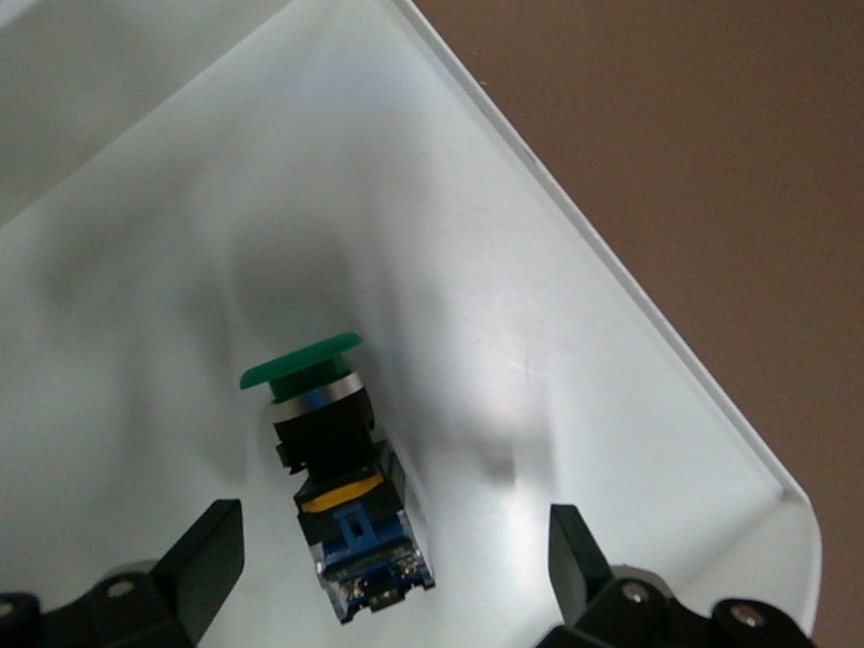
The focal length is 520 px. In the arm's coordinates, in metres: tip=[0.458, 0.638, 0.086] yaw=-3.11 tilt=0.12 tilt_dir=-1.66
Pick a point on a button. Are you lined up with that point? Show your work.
Button: at (330, 458)
Spot straight below the gripper: (401, 516)
Gap right in the picture ~ -0.019 m
Gap up in the picture ~ 0.022 m
Picture right, in the arm's axes = (cos(yaw), sin(yaw)) = (cos(-3.11), sin(-3.11)) = (-1.000, -0.032)
Picture up, in the arm's axes = (-sin(yaw), cos(yaw)) = (0.032, -1.000)
Move = gap right * picture right + gap up * picture up = -0.019 * (-1.000, -0.032) + 0.022 * (0.032, -1.000) = (0.020, -0.021) m
Goal = tip + move = (0.458, 0.638) + (0.020, -0.021) = (0.478, 0.617) m
Length of the move = sqrt(0.020**2 + (-0.021)**2) = 0.029 m
Lined up (within 0.02 m)? 0.029 >= 0.02, so no
